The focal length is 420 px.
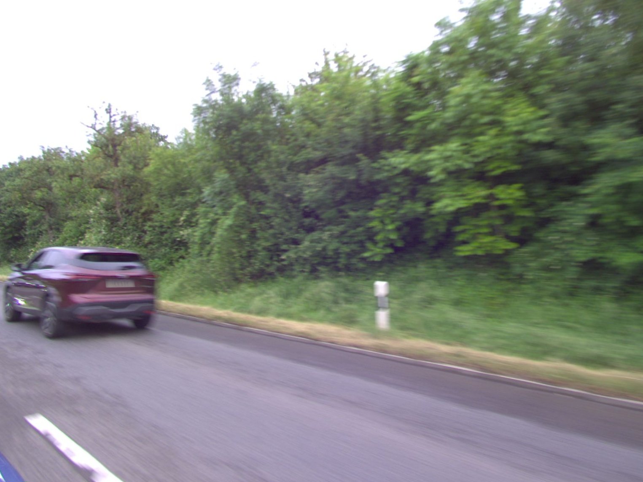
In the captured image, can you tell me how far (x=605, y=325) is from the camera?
7.60 m

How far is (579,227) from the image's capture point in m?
8.80

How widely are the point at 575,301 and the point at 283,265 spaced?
8469mm

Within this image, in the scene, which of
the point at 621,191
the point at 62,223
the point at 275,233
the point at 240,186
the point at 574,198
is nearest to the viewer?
the point at 621,191

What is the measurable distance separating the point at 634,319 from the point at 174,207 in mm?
15617

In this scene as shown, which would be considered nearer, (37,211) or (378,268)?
(378,268)

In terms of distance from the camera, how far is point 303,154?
552 inches

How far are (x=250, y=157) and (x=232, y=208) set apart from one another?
185 centimetres

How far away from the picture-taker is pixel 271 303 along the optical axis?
10.9 meters

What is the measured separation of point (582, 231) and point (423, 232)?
4.43 meters

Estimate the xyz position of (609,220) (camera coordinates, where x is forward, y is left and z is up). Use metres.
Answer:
(8.75, -5.94, 0.41)

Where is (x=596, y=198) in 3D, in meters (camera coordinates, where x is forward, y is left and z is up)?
(8.78, -5.70, 0.86)

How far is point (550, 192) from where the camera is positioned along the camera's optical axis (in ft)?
32.0

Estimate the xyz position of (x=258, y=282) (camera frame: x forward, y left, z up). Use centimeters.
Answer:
(1439, 217, -140)

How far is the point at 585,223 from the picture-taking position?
8584mm

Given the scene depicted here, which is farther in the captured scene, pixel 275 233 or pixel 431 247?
pixel 275 233

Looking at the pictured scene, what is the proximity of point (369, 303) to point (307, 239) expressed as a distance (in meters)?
3.15

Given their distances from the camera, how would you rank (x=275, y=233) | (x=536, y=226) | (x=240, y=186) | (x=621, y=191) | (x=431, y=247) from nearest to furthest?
(x=621, y=191) → (x=536, y=226) → (x=431, y=247) → (x=275, y=233) → (x=240, y=186)

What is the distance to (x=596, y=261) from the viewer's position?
910cm

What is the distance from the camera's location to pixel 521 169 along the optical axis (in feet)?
35.9

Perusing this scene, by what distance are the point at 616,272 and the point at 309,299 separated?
281 inches

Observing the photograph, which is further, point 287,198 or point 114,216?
point 114,216

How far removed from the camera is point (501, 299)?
9820 millimetres
